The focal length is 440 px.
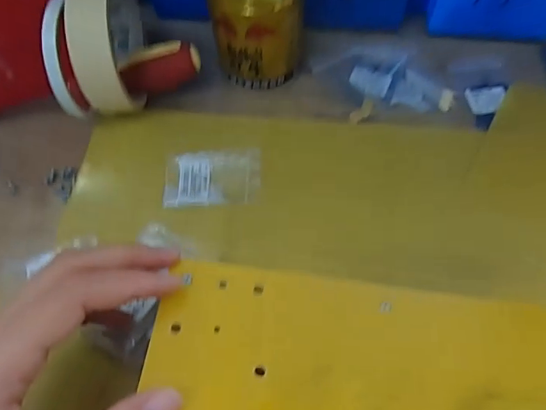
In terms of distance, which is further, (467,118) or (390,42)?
(390,42)

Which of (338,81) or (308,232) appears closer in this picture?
(308,232)

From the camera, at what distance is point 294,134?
0.314m

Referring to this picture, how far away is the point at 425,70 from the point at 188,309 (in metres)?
0.257

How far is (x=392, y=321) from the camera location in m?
0.203

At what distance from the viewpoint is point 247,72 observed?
32.0 cm

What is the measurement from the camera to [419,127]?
318mm

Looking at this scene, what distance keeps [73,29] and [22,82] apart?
0.092m

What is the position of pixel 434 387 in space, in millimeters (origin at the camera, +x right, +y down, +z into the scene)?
(68, 77, 187)

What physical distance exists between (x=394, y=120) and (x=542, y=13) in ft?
0.442

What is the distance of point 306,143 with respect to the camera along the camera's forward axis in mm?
310

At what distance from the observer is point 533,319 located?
21.2 centimetres

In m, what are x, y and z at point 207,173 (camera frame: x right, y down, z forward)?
(-0.045, -0.021, 0.298)

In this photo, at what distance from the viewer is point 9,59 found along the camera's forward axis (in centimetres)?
30.7

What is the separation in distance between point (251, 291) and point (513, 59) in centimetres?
27.8

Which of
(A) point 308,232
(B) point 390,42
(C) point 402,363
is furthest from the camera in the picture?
(B) point 390,42

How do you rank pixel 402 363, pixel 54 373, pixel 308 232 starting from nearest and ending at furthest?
pixel 402 363
pixel 54 373
pixel 308 232

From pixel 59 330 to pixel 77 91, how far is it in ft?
0.562

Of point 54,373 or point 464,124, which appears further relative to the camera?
point 464,124

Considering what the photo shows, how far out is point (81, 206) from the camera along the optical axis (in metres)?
0.291

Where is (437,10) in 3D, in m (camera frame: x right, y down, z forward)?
(0.125, -0.148, 0.343)

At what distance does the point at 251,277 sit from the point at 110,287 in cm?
6.6

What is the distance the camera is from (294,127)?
31.8 cm
